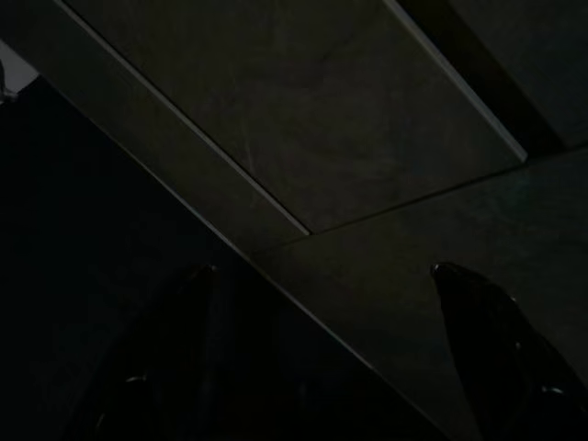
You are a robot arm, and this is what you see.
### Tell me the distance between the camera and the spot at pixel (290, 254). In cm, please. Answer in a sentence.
The spot at pixel (290, 254) lies at roughly 47 centimetres from the camera.

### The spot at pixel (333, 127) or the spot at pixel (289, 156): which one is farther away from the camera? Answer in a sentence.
Comparing the spot at pixel (333, 127) with the spot at pixel (289, 156), the object at greater depth is the spot at pixel (289, 156).

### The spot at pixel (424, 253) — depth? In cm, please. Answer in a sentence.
The range from the camera to the spot at pixel (424, 253) is 30 centimetres.

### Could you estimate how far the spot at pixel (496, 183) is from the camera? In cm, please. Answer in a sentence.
In this image, the depth of the spot at pixel (496, 183) is roughly 21 centimetres.

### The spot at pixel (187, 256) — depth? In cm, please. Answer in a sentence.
Looking through the camera, the spot at pixel (187, 256) is about 64 centimetres away.

